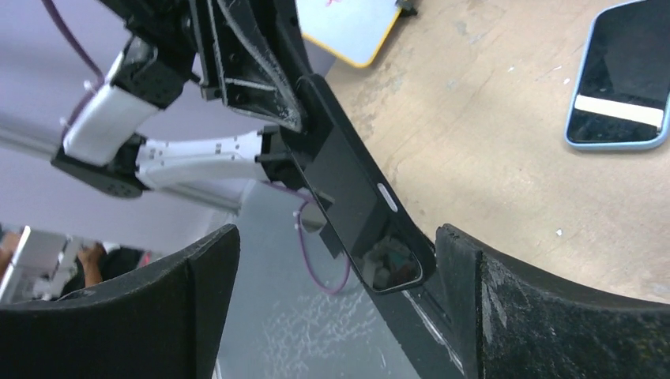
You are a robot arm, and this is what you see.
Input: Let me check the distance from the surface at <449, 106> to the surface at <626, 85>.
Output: ~19.5 cm
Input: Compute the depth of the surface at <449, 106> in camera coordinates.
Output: ~46.9 cm
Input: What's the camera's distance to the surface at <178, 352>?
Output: ~9.2 cm
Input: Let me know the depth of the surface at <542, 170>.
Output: ~35.3 cm
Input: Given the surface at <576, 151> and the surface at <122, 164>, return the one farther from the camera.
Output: The surface at <122, 164>
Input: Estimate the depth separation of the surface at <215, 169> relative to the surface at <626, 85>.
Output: ~20.4 cm
